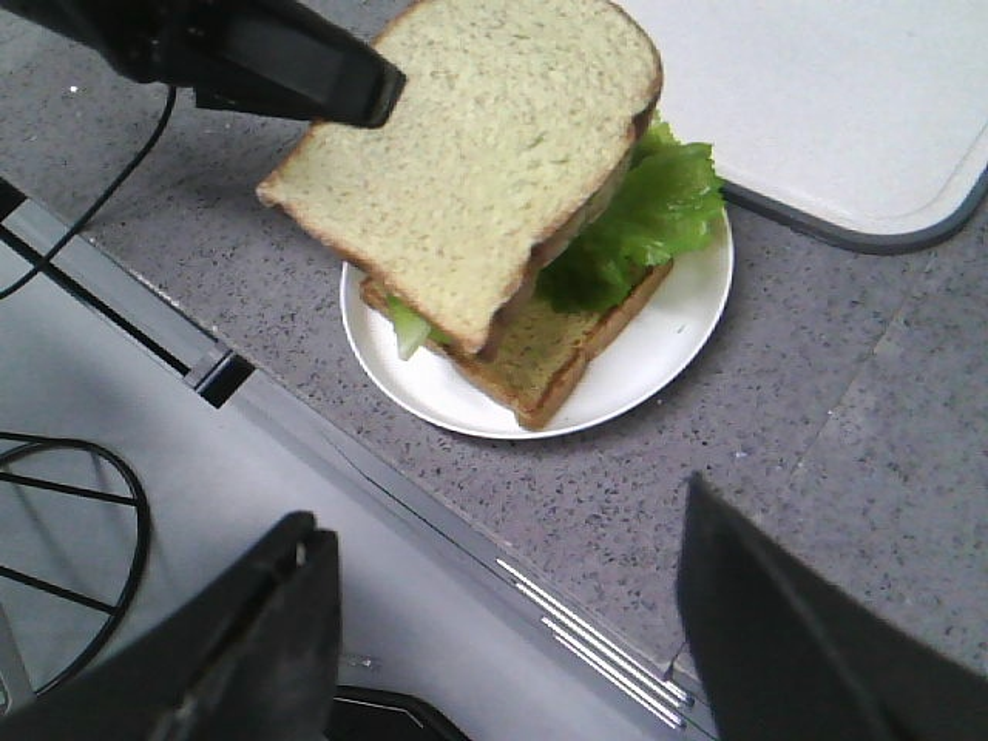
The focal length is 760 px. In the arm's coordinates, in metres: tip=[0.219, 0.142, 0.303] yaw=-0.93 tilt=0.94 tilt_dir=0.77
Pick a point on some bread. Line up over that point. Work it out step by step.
Bread: pixel (527, 104)
Spot straight below the gripper: (605, 726)
Gap right in the picture ≈ -0.001 m
Gap up in the picture ≈ 0.183 m
Picture right, in the arm's axes = (cos(yaw), sin(yaw)) = (cos(-0.93), sin(-0.93)) = (0.598, -0.802)
Picture up, in the arm's axes = (-sin(yaw), cos(yaw)) = (0.802, 0.598)
Move = gap right * picture right + gap up * picture up = -0.001 * (0.598, -0.802) + 0.183 * (0.802, 0.598) = (0.146, 0.110) m
Target = tip + move = (0.219, 0.142) + (0.146, 0.110) = (0.365, 0.252) m
Distance to move = sqrt(0.146^2 + 0.110^2) = 0.183 m
Already lined up (within 0.02 m)? 0.183 >= 0.02, so no
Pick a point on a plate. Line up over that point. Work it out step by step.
Plate: pixel (664, 338)
Spot straight below the gripper: (605, 726)
Gap right in the picture ≈ 0.041 m
Gap up in the picture ≈ 0.150 m
Picture right, in the arm's axes = (cos(yaw), sin(yaw)) = (cos(-0.93), sin(-0.93)) = (0.598, -0.802)
Picture up, in the arm's axes = (-sin(yaw), cos(yaw)) = (0.802, 0.598)
Move = gap right * picture right + gap up * picture up = 0.041 * (0.598, -0.802) + 0.150 * (0.802, 0.598) = (0.145, 0.057) m
Target = tip + move = (0.219, 0.142) + (0.145, 0.057) = (0.364, 0.199) m
Distance to move = sqrt(0.145^2 + 0.057^2) = 0.156 m
Already lined up (within 0.02 m)? 0.156 >= 0.02, so no
